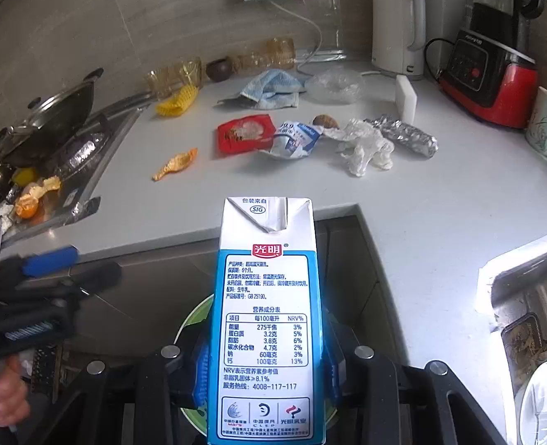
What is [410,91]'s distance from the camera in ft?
1.069

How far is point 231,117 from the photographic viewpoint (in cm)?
44.9

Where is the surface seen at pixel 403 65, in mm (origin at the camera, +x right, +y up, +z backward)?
(320, 393, -483)

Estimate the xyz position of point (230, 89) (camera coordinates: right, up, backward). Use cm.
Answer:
(-10.2, 32.8, -56.1)

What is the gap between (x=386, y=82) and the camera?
499 millimetres

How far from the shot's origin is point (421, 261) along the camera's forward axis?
0.702 feet

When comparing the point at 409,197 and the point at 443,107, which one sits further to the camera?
the point at 443,107

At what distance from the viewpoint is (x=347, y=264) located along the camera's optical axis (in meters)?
0.366

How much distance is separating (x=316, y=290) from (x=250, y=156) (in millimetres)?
292

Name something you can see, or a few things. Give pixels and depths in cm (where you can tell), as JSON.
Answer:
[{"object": "foil roll", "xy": [403, 136], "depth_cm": 33.4}, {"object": "sink", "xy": [536, 320]}, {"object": "bin", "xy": [191, 322]}, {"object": "blue-and-white milk carton", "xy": [267, 320], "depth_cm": 8.4}]

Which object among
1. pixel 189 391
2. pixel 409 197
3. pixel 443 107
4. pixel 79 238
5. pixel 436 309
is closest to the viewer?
pixel 189 391

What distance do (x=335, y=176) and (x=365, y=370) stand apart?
261mm

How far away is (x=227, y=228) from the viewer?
10.6 centimetres

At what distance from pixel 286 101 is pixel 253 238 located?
16.78 inches

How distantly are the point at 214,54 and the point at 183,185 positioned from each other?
507 mm

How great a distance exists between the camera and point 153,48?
0.548m

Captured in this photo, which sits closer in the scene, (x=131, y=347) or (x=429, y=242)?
(x=429, y=242)

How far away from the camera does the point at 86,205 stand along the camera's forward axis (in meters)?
0.361
